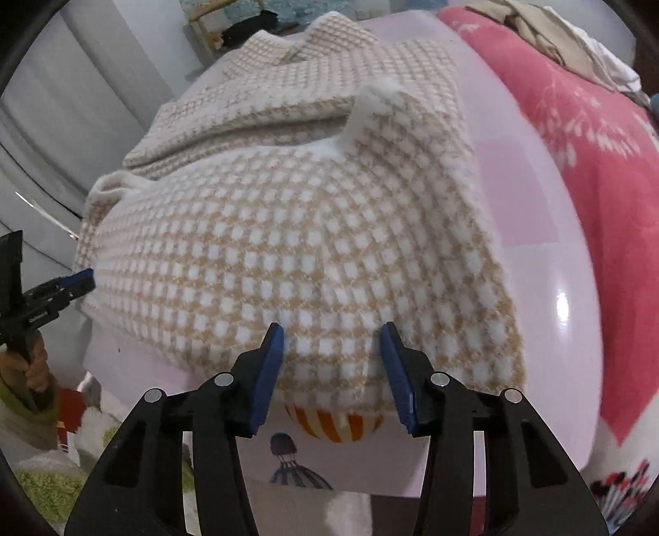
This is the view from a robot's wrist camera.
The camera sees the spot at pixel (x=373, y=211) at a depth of 5.1in.
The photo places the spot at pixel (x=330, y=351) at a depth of 4.3in.
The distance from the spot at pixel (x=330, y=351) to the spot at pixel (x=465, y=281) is 2.6in.
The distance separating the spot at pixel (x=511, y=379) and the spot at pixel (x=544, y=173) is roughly 6.0in.
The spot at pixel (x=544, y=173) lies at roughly 5.1in from the camera.
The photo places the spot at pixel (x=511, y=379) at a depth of 3.0in.
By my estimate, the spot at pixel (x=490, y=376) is 3.2in from the camera.
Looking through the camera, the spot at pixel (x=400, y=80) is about 6.6in away.
